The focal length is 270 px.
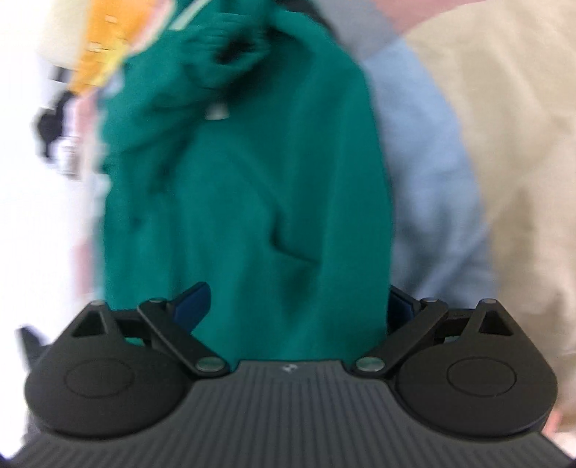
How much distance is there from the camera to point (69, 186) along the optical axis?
1.228 metres

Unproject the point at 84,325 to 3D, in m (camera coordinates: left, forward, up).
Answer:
(0.068, 0.069, -0.032)

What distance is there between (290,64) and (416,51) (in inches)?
4.00

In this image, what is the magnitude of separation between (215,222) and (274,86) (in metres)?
0.124

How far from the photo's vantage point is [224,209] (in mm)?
219

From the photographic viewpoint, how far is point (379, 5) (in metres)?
0.171

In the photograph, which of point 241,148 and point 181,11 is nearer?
point 241,148

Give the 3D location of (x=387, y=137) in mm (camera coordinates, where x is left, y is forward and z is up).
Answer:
(-67, 166, 65)

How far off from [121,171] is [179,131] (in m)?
0.118

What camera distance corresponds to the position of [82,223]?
0.708 m

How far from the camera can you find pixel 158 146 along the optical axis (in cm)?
26.0

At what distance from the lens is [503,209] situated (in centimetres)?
11.6

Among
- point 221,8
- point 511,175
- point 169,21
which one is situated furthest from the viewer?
point 169,21

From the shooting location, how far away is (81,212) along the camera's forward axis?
73.6cm

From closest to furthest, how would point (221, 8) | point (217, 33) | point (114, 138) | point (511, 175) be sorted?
1. point (511, 175)
2. point (217, 33)
3. point (221, 8)
4. point (114, 138)

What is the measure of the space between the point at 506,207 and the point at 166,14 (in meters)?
0.784

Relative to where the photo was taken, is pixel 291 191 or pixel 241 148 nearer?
pixel 291 191

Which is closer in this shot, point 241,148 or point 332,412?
point 332,412

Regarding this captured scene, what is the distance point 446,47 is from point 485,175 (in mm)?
102

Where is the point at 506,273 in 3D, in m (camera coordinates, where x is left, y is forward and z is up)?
(-0.117, 0.111, -0.023)

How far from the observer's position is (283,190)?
17.9 cm

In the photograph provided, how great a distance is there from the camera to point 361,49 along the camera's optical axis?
0.181m

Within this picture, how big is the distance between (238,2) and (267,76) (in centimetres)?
10.4
